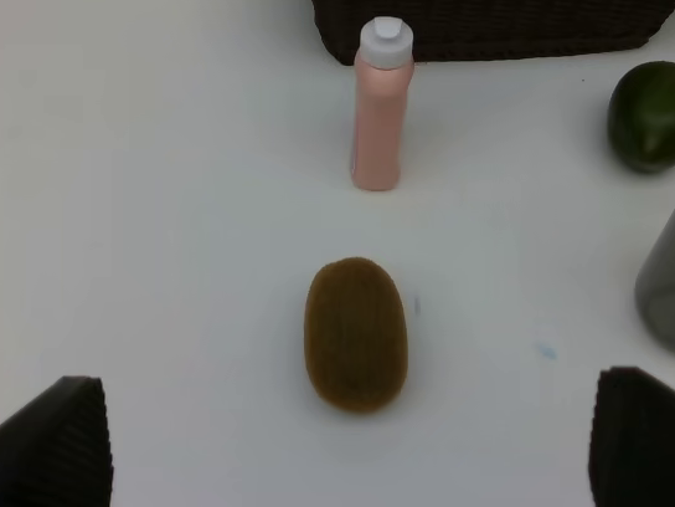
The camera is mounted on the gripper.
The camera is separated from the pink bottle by 38.7 cm.
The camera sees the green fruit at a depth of 44.4 cm.
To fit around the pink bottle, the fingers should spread 2.7 cm.
